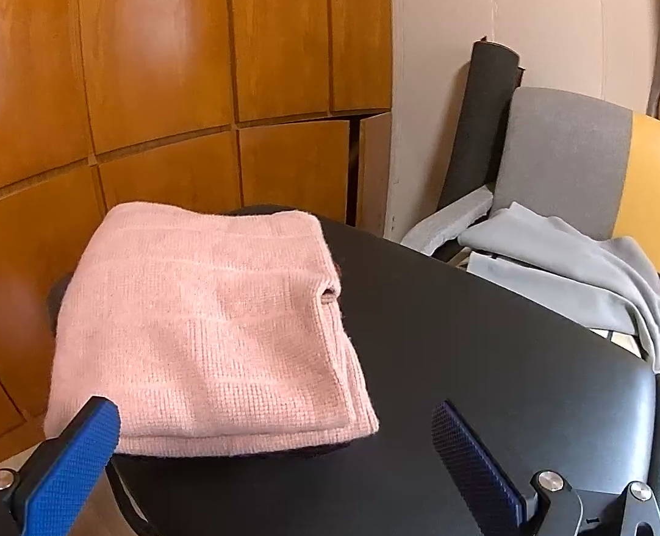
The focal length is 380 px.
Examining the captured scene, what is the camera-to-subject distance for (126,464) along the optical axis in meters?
0.277

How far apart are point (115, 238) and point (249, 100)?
72.6 cm

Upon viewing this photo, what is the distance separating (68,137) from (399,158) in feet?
3.999

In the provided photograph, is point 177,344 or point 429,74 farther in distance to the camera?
point 429,74

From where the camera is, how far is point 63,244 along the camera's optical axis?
65.0cm

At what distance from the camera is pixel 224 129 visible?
0.867 m

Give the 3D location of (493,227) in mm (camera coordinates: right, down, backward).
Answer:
(390, -99, -840)

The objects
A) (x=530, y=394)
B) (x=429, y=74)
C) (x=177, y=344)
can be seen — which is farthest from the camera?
(x=429, y=74)

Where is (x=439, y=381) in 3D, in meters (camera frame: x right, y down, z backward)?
(0.126, 0.124, -0.401)

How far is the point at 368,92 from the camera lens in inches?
49.51

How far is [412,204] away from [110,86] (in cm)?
120.9

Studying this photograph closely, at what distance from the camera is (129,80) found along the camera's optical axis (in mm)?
635

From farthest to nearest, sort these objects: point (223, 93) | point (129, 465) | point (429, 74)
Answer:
point (429, 74)
point (223, 93)
point (129, 465)

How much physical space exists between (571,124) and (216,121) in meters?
0.939

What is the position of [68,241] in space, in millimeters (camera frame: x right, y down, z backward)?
(-542, -63, -655)

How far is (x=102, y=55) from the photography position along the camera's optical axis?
56.6 cm

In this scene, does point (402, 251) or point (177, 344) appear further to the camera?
point (402, 251)

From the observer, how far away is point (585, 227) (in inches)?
33.22

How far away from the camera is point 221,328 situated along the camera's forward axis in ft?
0.799

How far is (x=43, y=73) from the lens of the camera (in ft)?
1.597

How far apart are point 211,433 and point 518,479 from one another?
0.607ft

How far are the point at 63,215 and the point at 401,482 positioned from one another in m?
0.757
